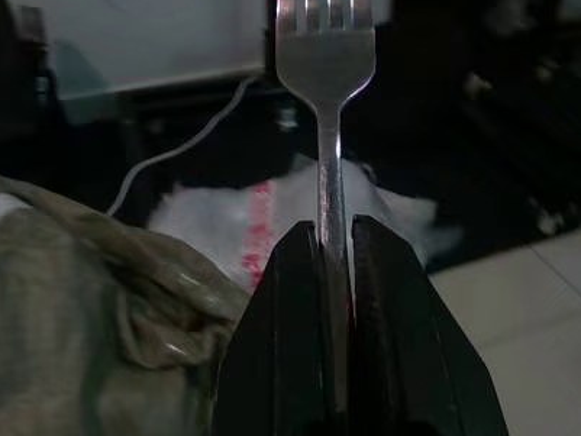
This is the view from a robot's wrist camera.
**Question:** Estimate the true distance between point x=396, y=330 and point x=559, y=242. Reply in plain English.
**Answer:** roughly 52.8 in

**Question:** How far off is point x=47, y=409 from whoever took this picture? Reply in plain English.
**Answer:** It's roughly 22.6 in from the lens.

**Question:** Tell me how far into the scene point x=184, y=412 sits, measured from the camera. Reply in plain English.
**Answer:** I'd say 25.2 in.

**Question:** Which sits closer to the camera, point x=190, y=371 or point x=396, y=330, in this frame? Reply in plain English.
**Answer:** Point x=396, y=330 is nearer the lens.

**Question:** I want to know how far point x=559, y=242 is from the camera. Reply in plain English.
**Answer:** It's about 51.0 in away.

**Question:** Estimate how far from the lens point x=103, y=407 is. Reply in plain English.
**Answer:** About 24.0 in from the camera.

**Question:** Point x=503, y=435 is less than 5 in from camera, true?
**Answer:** yes

